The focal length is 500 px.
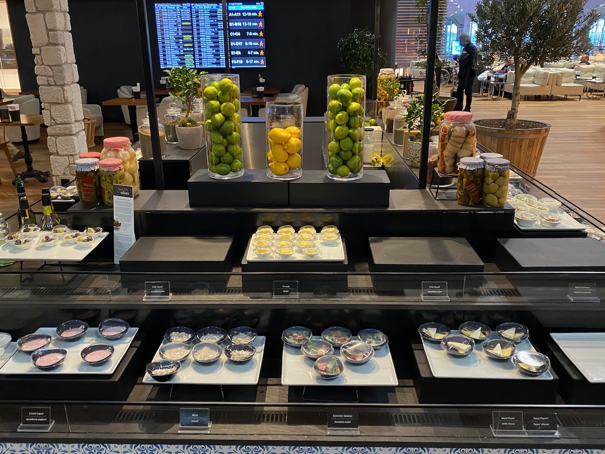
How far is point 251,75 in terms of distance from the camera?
31.1 feet

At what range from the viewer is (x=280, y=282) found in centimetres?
175

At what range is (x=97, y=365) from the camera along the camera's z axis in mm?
1666

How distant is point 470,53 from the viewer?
10.0m

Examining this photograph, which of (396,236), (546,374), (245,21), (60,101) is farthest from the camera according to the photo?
(245,21)

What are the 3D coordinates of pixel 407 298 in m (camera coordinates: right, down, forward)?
(0.37, 0.25, 1.75)

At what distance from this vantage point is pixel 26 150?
20.6 feet

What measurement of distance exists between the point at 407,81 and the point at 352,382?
9147 millimetres

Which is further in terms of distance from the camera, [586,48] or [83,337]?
[586,48]

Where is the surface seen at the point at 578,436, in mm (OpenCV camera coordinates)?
(837, 634, 1511)

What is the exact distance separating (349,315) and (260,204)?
0.62 meters

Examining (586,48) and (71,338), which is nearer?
(71,338)

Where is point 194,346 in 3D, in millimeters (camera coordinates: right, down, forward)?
(-383, 425, 1764)

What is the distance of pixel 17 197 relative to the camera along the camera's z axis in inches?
220

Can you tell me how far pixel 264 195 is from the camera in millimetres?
2100

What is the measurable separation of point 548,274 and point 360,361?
0.72 m

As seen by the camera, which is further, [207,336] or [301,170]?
[301,170]

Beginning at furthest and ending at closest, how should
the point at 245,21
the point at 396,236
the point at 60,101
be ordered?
the point at 245,21
the point at 60,101
the point at 396,236

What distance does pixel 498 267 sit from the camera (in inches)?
77.9

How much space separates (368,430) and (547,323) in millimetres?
787

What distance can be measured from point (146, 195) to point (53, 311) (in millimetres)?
658

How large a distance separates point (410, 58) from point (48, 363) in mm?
18758

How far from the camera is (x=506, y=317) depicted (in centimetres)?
182
